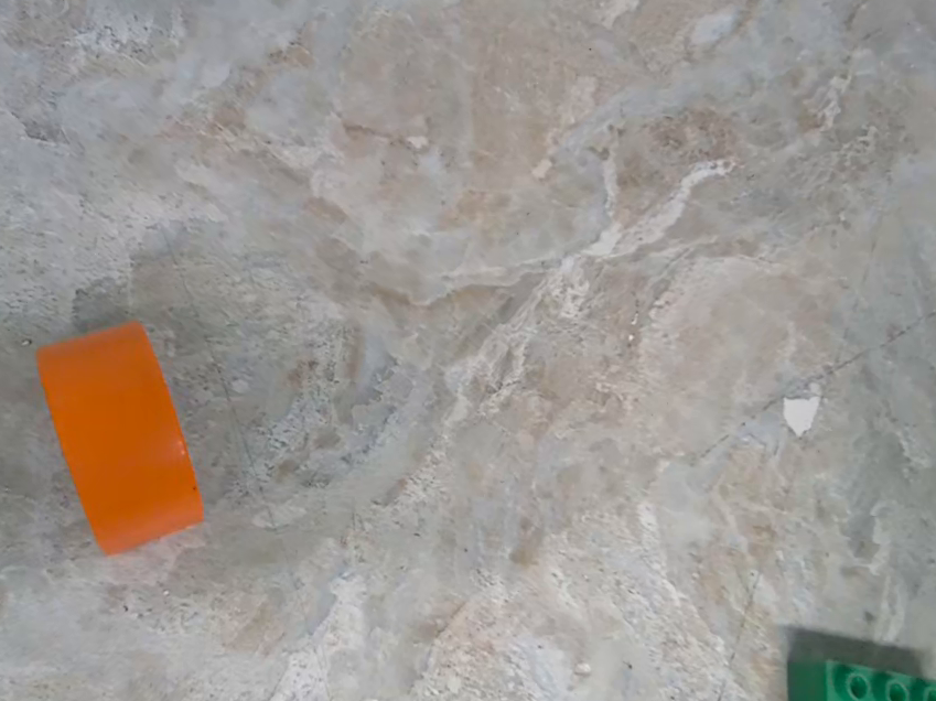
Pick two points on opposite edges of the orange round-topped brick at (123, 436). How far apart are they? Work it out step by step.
Real span ≈ 3.2 cm
Opposite edges: (64, 456), (178, 418)
Span in pixels = √((178 − 64)² + (456 − 418)²) = 120 px
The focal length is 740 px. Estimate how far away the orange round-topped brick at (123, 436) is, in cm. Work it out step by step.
Depth = focal length × real span ÷ span in pixels = 740 × 3.2 ÷ 120 = 19.7 cm
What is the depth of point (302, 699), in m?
0.23
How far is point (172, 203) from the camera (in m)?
0.27
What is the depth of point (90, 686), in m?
0.22
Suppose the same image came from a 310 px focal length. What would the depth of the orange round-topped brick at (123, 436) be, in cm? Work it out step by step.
Depth = focal length × real span ÷ span in pixels = 310 × 3.2 ÷ 120 = 8.3 cm
